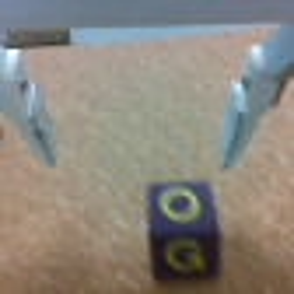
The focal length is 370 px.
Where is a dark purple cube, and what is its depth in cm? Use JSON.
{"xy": [180, 229], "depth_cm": 17.6}
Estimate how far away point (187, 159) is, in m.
0.271
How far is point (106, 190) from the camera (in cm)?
24.9
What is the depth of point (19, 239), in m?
0.220
